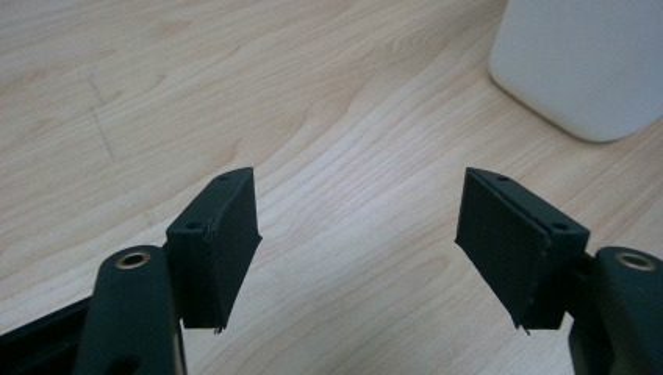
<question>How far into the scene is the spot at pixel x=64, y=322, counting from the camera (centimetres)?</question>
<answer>around 6.1cm</answer>
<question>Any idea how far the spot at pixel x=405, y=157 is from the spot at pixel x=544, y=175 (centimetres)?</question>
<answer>around 8.1cm</answer>
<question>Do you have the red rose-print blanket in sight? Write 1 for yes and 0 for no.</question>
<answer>0</answer>
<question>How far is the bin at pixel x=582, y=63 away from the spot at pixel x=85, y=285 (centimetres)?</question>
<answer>around 28.4cm</answer>
